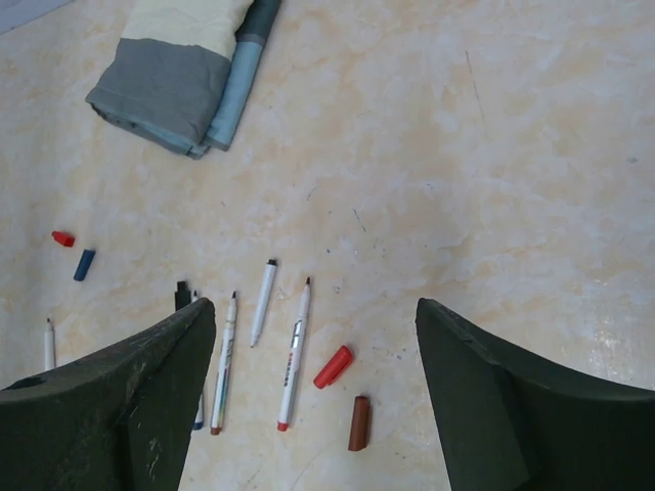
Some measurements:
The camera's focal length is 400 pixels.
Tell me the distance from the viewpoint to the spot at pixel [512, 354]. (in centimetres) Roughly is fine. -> 9 centimetres.
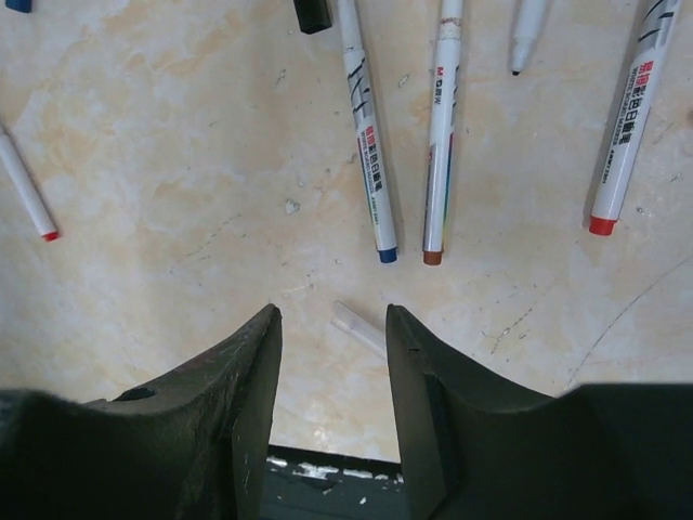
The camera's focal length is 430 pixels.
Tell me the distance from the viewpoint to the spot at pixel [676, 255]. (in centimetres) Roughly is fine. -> 18 centimetres.
